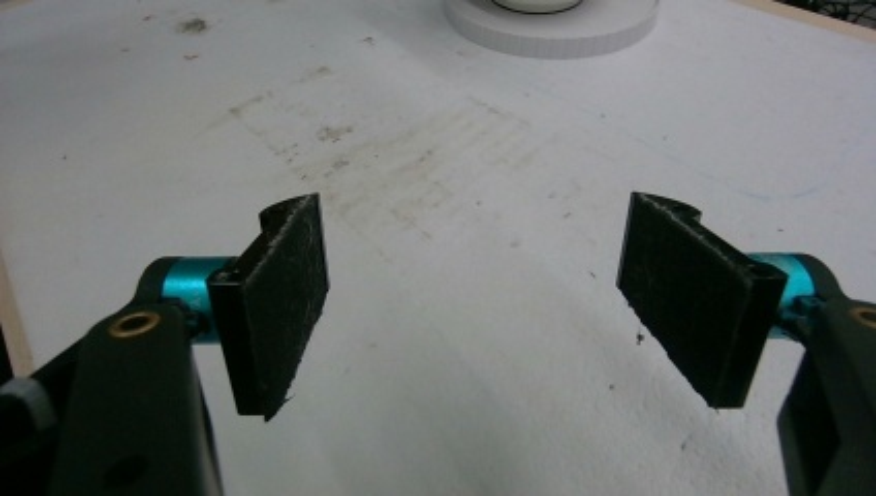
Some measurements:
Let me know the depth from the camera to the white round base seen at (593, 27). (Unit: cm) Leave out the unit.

31.0

